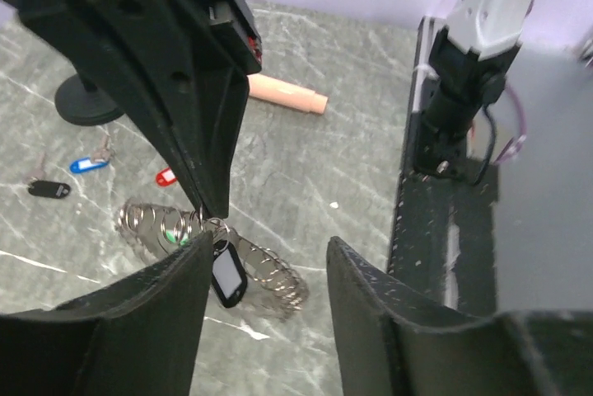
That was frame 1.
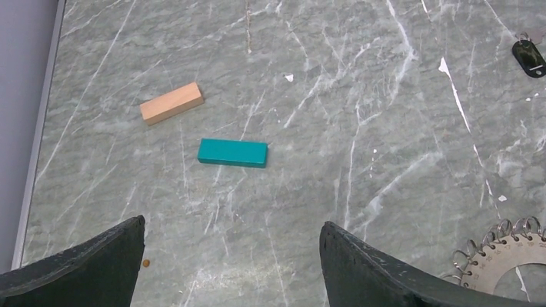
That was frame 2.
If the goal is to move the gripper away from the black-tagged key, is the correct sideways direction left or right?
left
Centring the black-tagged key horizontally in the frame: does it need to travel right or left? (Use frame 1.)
right
